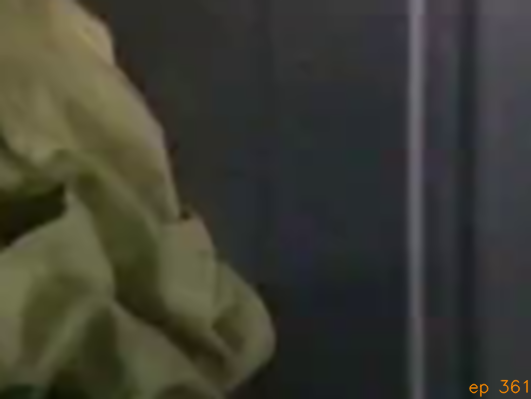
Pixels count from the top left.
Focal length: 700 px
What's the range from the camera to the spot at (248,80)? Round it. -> 20 cm.
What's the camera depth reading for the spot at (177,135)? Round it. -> 20 cm.
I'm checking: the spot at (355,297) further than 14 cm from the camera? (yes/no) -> Yes.
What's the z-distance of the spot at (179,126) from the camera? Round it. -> 20 cm.
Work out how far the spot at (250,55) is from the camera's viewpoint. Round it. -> 20 cm.
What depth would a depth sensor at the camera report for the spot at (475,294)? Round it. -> 20 cm.
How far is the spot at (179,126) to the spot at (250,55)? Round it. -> 3 cm.
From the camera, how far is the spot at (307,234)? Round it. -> 20 cm.
